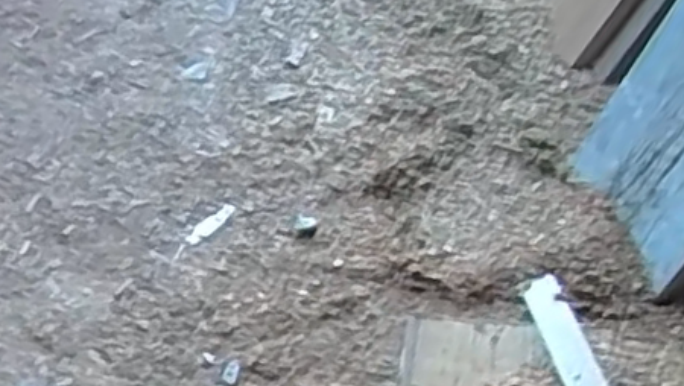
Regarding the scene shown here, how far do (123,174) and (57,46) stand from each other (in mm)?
306

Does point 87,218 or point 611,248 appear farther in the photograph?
point 87,218

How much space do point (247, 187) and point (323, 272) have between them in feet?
0.65

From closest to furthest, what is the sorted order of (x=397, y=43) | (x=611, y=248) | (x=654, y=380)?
(x=654, y=380)
(x=611, y=248)
(x=397, y=43)

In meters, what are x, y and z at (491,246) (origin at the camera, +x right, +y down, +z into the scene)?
(0.196, 0.071, 1.297)

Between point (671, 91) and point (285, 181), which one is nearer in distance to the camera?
point (671, 91)

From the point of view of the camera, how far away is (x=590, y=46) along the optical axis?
4.769 feet

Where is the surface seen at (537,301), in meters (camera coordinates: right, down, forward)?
(0.243, 0.135, 1.229)

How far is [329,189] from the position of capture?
1.40 meters

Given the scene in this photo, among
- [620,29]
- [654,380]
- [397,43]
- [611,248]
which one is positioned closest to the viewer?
[654,380]

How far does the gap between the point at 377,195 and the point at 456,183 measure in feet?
0.38

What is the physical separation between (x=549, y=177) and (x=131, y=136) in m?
0.62

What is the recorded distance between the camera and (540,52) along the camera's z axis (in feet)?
4.91

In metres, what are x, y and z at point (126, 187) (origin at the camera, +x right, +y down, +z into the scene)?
(-0.309, -0.008, 1.421)

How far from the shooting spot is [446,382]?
1.16 metres

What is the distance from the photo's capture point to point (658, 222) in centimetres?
120.2

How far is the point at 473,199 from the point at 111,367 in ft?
1.74

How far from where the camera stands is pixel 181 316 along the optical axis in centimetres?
127.6

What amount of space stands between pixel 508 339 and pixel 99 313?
526 mm

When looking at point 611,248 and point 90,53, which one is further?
point 90,53

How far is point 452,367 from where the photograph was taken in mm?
1175

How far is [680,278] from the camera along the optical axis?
1178 millimetres

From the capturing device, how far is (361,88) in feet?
4.96
